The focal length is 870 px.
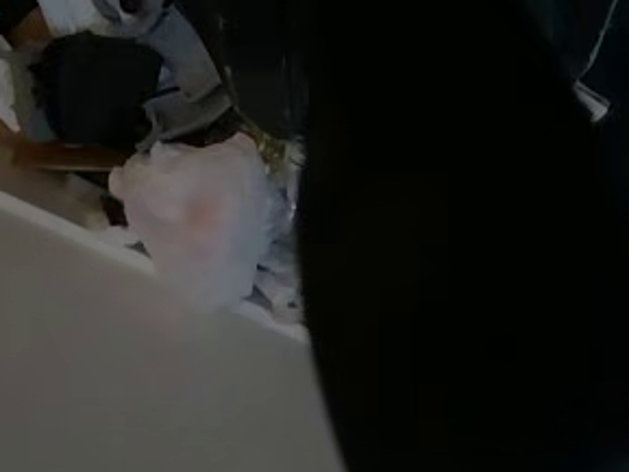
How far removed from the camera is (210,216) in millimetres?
778

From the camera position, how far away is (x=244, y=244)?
795 millimetres

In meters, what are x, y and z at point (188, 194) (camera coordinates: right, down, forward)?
(-0.114, -0.038, 0.782)

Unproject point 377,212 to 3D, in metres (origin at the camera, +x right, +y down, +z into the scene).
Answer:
(0.005, -0.002, 0.071)

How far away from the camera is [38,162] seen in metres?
0.844

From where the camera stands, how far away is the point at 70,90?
804 millimetres

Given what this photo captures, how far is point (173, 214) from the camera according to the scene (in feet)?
2.582

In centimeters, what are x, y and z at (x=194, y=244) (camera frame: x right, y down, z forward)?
(-10.9, 0.8, 78.5)

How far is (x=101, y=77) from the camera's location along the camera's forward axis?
2.629 ft

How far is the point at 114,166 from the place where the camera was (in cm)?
83.1

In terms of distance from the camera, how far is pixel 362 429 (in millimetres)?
66

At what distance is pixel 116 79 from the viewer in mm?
804
